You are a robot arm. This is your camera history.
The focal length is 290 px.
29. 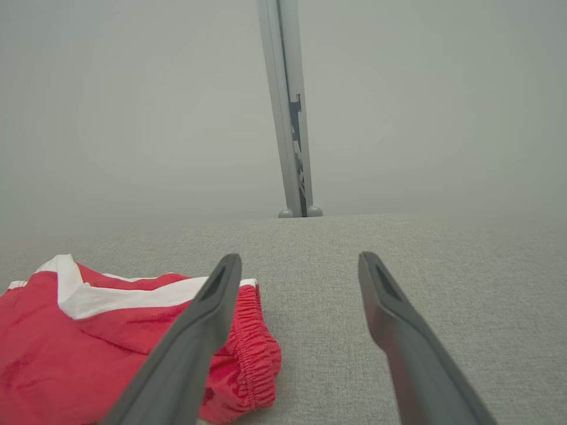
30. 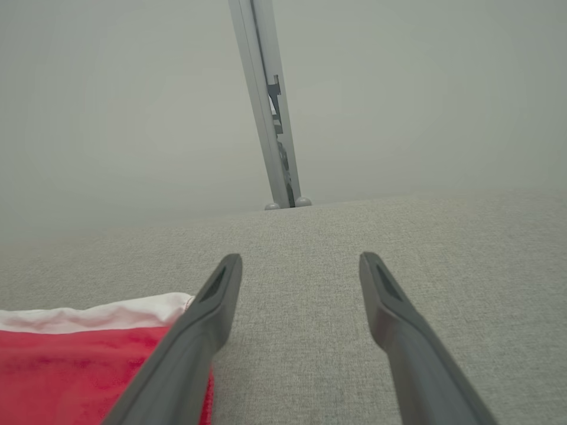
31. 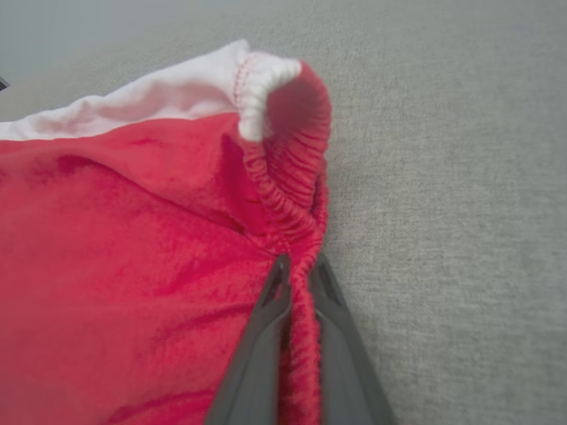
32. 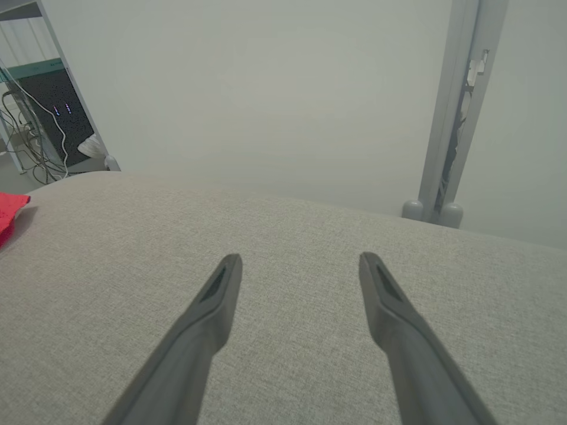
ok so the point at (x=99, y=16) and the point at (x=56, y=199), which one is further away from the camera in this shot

the point at (x=99, y=16)

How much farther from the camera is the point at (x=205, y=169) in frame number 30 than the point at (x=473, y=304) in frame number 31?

60.0 cm

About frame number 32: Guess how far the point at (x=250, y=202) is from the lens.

38.8 cm

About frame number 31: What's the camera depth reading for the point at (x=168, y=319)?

9.5 cm

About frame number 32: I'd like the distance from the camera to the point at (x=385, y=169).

58.2 cm

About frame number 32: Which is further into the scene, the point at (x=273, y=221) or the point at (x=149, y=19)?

the point at (x=149, y=19)

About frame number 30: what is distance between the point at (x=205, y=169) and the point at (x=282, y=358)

55.9 cm

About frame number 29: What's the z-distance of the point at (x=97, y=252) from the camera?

40.7 cm

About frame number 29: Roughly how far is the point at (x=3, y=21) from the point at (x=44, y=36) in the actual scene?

9.1 cm

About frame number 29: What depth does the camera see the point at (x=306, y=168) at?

70.3 cm

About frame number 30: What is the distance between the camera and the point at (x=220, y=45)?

55.7 cm

